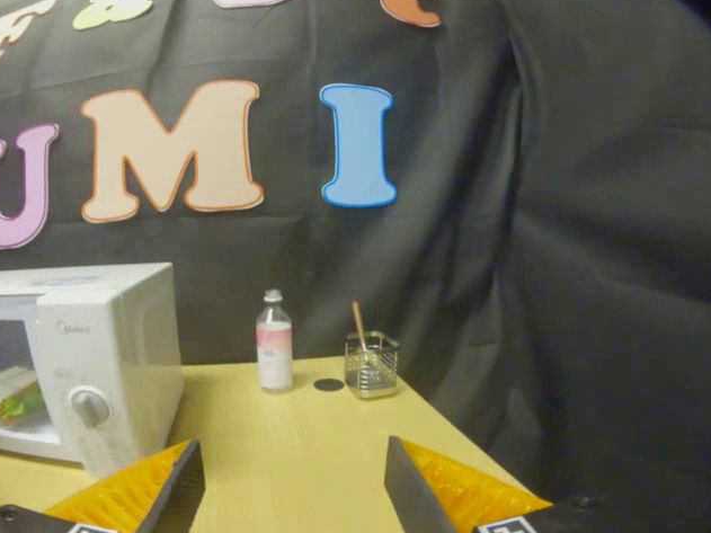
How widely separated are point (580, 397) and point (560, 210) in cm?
47.1

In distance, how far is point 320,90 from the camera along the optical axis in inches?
26.05

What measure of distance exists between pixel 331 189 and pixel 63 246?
1.813ft

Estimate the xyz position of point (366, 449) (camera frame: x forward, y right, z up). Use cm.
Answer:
(40.6, 2.4, -26.2)

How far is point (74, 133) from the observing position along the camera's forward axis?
0.52 metres

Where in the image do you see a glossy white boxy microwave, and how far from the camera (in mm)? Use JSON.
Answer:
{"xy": [97, 357], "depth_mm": 246}

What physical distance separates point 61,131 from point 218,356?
0.65m

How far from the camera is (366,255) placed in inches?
28.68

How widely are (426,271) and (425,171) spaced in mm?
241

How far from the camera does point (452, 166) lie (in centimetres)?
74.5

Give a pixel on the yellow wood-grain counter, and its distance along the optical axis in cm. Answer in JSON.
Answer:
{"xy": [289, 515], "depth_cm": 26.9}

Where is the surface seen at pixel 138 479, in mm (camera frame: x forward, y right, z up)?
(85, -71, -82)

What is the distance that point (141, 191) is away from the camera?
57.7cm

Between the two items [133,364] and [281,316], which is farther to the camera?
[281,316]

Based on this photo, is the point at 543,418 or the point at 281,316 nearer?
the point at 281,316

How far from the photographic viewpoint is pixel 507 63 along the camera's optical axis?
2.503 feet

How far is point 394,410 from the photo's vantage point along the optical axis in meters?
0.51

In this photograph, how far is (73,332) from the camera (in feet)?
0.78

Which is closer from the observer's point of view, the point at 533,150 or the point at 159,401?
the point at 159,401
